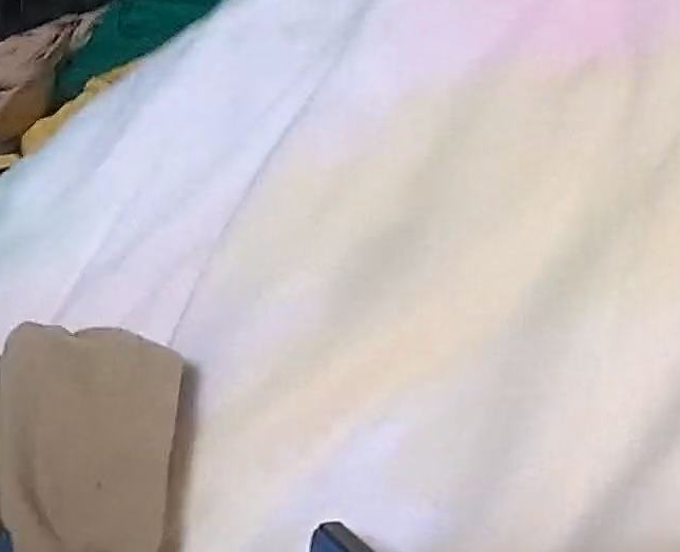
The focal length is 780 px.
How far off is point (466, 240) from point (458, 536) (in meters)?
0.09

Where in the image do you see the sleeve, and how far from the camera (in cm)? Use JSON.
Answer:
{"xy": [94, 459], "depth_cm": 19.8}

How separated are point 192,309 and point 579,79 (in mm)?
149

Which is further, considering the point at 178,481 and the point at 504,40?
the point at 504,40

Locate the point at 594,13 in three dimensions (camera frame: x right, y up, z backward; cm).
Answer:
(9.8, 9.7, -27.0)

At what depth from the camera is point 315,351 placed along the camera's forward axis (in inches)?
8.31

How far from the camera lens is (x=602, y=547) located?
0.461 ft

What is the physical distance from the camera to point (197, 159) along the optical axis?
0.31 m

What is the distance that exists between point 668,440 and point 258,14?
29.9 centimetres

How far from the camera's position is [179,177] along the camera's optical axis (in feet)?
1.01

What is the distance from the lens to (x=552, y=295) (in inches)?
7.55

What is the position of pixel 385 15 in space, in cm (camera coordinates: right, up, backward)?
(2.3, 11.0, -32.1)

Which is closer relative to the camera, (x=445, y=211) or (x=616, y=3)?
(x=445, y=211)

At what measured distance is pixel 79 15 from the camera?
1.00 meters

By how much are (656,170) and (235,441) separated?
13.8 centimetres

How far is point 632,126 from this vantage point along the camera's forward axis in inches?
8.76

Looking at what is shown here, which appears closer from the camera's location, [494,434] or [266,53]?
[494,434]

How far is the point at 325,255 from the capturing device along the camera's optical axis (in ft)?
0.78
